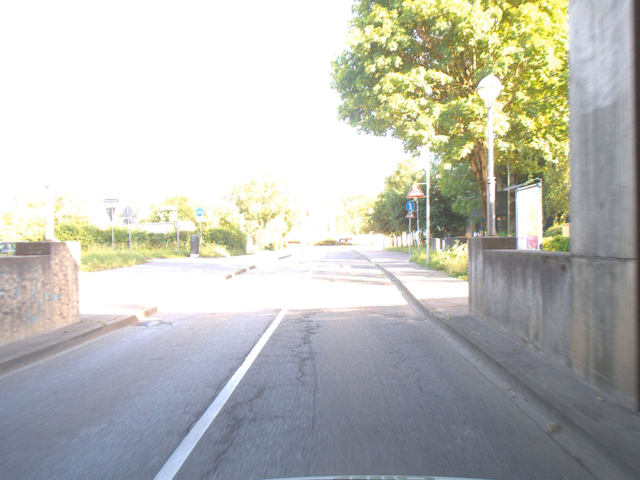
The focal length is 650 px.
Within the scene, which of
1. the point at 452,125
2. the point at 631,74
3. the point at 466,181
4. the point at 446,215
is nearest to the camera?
the point at 631,74

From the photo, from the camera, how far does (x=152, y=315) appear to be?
1447cm

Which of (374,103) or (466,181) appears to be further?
(466,181)

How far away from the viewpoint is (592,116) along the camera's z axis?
19.9 ft

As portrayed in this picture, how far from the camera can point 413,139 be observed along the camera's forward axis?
18922mm

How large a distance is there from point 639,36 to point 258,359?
18.8 feet

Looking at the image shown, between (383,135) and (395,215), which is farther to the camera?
(395,215)

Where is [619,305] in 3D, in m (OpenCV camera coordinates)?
(2.64, 0.56, 5.59)

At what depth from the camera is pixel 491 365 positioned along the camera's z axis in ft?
26.3

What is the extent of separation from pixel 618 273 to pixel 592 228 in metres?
0.69

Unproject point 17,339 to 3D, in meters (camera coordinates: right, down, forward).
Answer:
(-4.43, 1.39, 9.70)

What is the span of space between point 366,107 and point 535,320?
45.6 ft

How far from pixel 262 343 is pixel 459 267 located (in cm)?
1582

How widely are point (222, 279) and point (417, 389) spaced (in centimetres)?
1814

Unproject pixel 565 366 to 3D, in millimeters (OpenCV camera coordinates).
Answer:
(2683, 1312, 6946)

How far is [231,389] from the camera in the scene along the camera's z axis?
268 inches

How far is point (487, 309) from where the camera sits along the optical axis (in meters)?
10.6

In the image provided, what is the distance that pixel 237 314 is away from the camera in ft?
45.0

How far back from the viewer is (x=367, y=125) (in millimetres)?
21503

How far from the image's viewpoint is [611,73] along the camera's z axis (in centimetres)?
566

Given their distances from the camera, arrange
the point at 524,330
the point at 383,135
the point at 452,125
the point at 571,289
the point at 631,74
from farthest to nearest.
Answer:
1. the point at 383,135
2. the point at 452,125
3. the point at 524,330
4. the point at 571,289
5. the point at 631,74

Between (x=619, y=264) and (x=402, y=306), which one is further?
(x=402, y=306)

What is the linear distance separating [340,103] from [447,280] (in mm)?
6764
